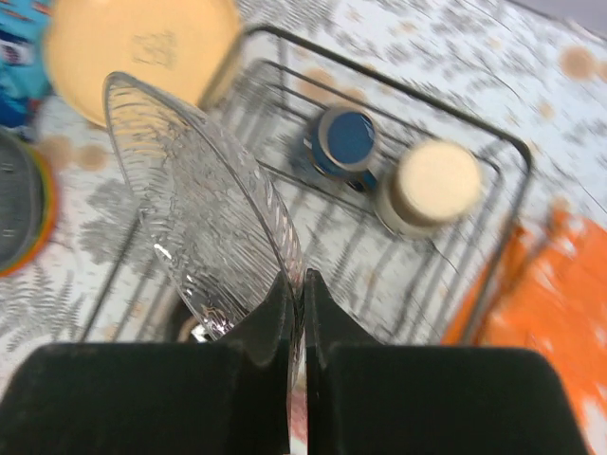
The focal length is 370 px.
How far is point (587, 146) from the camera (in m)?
0.402
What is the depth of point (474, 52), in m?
0.409
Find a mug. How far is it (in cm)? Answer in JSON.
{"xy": [342, 136], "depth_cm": 29.2}
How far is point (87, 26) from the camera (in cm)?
39.4
